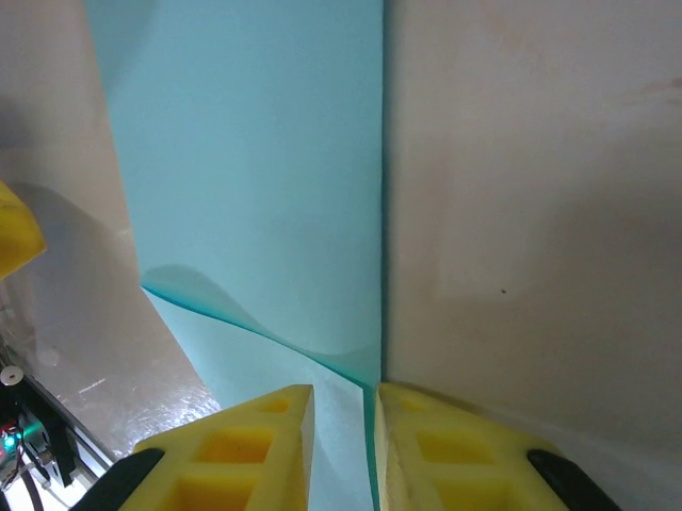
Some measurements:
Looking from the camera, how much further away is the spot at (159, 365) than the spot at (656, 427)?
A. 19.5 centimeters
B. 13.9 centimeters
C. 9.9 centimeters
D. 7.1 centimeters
C
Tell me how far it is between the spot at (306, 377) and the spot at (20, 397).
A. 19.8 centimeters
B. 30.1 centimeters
B
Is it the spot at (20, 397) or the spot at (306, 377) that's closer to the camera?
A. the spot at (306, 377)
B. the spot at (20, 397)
A
